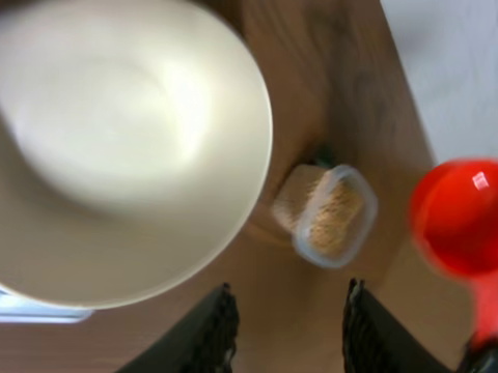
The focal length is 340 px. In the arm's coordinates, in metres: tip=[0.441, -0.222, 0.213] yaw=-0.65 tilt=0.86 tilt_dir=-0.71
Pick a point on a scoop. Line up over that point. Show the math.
Scoop: pixel (475, 205)
Going straight down, the gripper lands at: (60, 145)
Gap right in the image ≈ 0.149 m
Gap up in the image ≈ -0.030 m
Image right, in the arm's axes = (cos(yaw), sin(yaw)) = (cos(-0.65), sin(-0.65)) = (0.796, -0.605)
Image up, in the arm's axes = (-sin(yaw), cos(yaw)) = (0.605, 0.796)
Move = gap right * image right + gap up * image up = 0.149 * (0.796, -0.605) + (-0.030) * (0.605, 0.796) = (0.100, -0.114) m
Target = tip + move = (0.441, -0.222) + (0.100, -0.114) = (0.541, -0.336) m
Length of the move = sqrt(0.100^2 + (-0.114)^2) = 0.152 m
Lined up before moving (within 0.02 m)? 0.152 >= 0.02, so no
